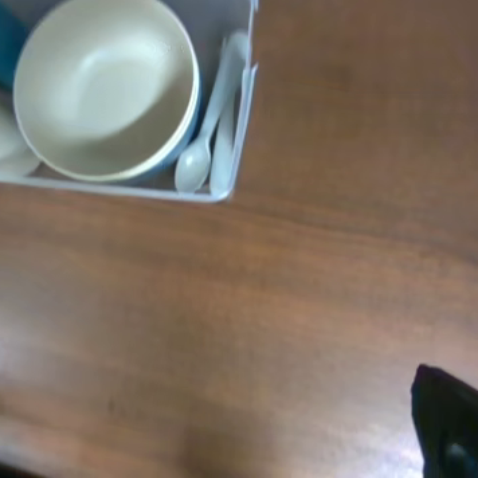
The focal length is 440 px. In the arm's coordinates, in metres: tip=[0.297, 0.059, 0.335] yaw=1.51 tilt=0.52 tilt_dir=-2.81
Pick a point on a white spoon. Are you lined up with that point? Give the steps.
White spoon: pixel (194, 161)
Going straight down, the gripper lands at: (257, 287)
Gap right in the picture ≈ -0.062 m
Gap up in the picture ≈ 0.124 m
Picture right, in the arm's axes = (cos(yaw), sin(yaw)) = (cos(1.51), sin(1.51)) = (0.061, 0.998)
Picture up, in the arm's axes = (-sin(yaw), cos(yaw)) = (-0.998, 0.061)
Move = gap right × picture right + gap up × picture up = -0.062 × (0.061, 0.998) + 0.124 × (-0.998, 0.061) = (-0.128, -0.054) m
Target = tip + move = (0.297, 0.059) + (-0.128, -0.054) = (0.169, 0.005) m
Distance to move = √((-0.128)² + (-0.054)²) = 0.139 m
Lined up (within 0.02 m)? 0.139 ≥ 0.02, so no
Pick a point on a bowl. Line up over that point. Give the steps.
Bowl: pixel (108, 82)
Going straight down, the gripper lands at: (257, 287)
Gap right in the picture ≈ -0.148 m
Gap up in the picture ≈ 0.206 m
Picture right, in the arm's axes = (cos(yaw), sin(yaw)) = (cos(1.51), sin(1.51)) = (0.061, 0.998)
Picture up, in the arm's axes = (-sin(yaw), cos(yaw)) = (-0.998, 0.061)
Move = gap right × picture right + gap up × picture up = -0.148 × (0.061, 0.998) + 0.206 × (-0.998, 0.061) = (-0.215, -0.135) m
Target = tip + move = (0.297, 0.059) + (-0.215, -0.135) = (0.082, -0.076) m
Distance to move = √((-0.215)² + (-0.135)²) = 0.254 m
Lined up before moving (within 0.02 m)? 0.254 ≥ 0.02, so no
